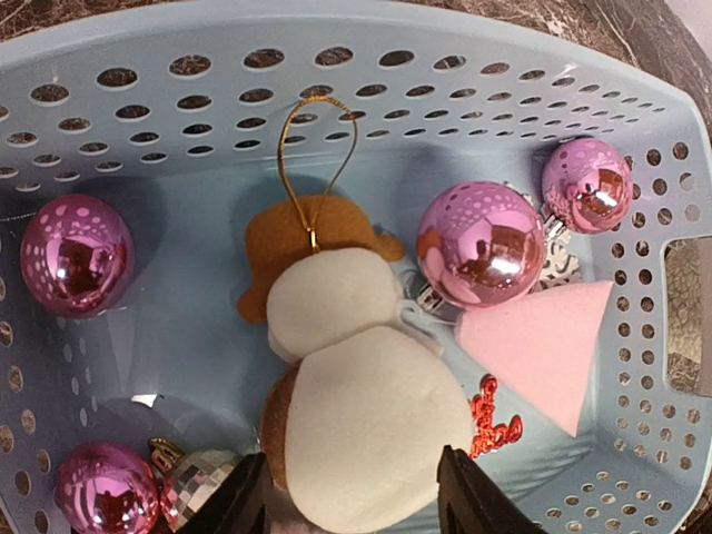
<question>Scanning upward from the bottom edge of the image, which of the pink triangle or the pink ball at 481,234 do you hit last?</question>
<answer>the pink ball</answer>
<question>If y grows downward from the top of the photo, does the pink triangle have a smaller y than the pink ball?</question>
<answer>no</answer>
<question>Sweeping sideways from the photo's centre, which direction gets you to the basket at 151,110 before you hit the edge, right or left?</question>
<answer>left</answer>
